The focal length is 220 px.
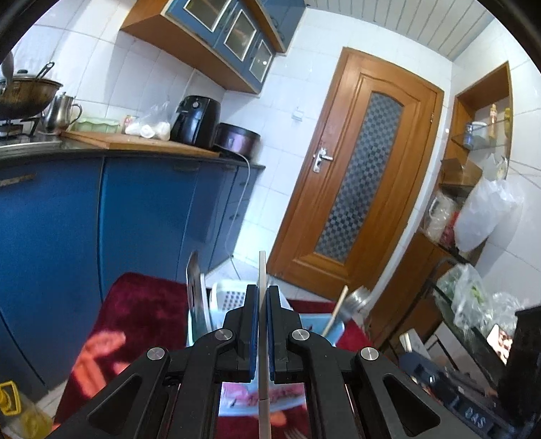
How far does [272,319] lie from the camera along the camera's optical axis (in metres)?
0.09

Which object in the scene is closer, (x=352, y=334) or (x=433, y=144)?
(x=352, y=334)

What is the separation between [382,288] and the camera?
4.612 feet

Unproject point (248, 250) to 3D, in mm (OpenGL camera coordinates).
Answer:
(-177, -256, -1768)

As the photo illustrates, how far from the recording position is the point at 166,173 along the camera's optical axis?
697 millimetres

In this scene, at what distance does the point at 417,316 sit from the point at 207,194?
116.2 cm

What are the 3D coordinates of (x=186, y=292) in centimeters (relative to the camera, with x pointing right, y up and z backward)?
(-17.6, -15.2, -41.4)

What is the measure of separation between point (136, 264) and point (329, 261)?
1.30 m

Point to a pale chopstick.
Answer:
(263,272)

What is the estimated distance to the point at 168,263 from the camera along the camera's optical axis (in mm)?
918

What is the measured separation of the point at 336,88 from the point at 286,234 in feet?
3.79

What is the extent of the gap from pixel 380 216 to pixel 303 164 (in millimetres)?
659

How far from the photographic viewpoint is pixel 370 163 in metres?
1.38

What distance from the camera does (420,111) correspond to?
1188 millimetres

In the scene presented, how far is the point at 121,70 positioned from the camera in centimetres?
69.6

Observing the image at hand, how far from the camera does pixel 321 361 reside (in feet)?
0.20

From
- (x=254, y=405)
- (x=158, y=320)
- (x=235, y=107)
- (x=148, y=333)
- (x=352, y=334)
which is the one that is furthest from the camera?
(x=235, y=107)

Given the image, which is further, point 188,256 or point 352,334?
point 188,256
